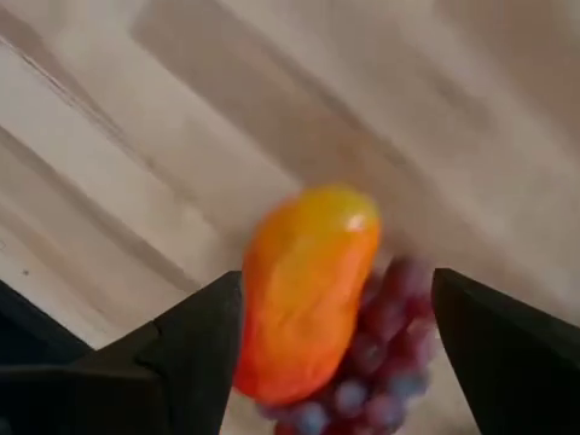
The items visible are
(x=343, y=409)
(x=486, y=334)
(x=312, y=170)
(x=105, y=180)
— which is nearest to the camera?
(x=486, y=334)

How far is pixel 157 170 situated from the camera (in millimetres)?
217

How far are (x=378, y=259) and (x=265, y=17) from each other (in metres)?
0.132

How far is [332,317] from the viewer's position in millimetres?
154

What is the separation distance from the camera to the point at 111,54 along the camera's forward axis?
0.198 m

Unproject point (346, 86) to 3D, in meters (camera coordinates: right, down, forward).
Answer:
(0.027, -0.061, 0.183)

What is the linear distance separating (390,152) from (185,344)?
0.151 meters

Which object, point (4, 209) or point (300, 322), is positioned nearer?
point (300, 322)

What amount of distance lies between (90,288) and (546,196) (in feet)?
0.881

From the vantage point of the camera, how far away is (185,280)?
0.789 feet

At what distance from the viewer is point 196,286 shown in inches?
9.49

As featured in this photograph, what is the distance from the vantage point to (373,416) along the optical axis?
6.82 inches

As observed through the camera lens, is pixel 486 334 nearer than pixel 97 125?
Yes

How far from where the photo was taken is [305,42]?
0.179 meters

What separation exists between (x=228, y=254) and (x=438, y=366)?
141mm

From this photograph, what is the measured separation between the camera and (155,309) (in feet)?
0.830

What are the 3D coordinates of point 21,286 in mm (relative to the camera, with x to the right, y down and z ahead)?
(-178, 46, 266)

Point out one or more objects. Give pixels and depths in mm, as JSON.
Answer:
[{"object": "orange-red fruit", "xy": [302, 290], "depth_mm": 150}]
